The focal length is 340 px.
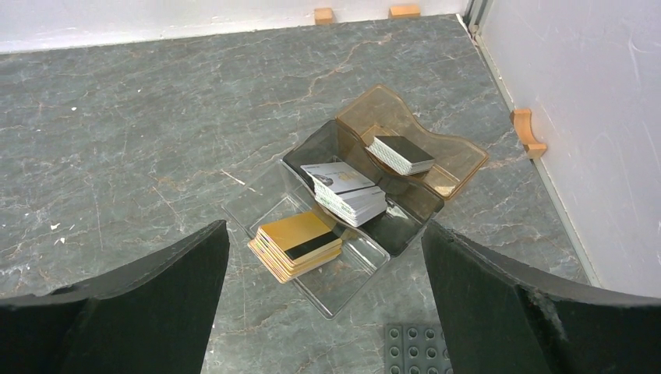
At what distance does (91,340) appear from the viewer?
63mm

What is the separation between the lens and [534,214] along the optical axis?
1.286 feet

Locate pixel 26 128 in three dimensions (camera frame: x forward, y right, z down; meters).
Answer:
(0.493, -0.445, -0.088)

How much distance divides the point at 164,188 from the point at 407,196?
0.996 ft

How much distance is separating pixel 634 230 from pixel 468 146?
18.5 cm

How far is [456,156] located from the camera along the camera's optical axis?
41.1 cm

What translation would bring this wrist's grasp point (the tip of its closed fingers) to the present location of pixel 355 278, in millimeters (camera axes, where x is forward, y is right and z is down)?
(212, 30, 80)

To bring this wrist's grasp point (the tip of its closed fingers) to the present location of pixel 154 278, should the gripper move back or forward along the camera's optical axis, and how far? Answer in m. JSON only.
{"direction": "back", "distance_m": 0.064}

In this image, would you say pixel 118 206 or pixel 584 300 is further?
pixel 118 206

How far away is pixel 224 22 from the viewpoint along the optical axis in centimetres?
60.0

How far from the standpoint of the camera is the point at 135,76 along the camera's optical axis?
0.542 m

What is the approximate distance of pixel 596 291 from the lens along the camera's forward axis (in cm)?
7.4

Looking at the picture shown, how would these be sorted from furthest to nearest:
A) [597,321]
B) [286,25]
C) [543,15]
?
1. [286,25]
2. [543,15]
3. [597,321]

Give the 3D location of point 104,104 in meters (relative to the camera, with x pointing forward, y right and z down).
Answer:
(0.512, -0.344, -0.128)

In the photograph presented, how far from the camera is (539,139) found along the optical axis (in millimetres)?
488

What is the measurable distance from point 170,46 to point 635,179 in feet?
2.210

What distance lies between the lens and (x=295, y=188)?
0.420m

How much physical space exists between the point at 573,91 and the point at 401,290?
32.8cm

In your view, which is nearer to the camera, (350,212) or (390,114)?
(350,212)

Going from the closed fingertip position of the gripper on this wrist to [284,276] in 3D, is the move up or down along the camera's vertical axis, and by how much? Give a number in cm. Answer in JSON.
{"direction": "down", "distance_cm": 6.3}

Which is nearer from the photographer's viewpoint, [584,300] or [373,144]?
[584,300]

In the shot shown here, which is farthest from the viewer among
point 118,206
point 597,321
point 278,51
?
point 278,51

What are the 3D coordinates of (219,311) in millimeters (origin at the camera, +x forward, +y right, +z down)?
(350, -114, 128)

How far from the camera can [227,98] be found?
19.99 inches

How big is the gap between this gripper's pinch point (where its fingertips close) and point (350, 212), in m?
0.187

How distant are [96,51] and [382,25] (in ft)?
1.635

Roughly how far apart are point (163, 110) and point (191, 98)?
4.4cm
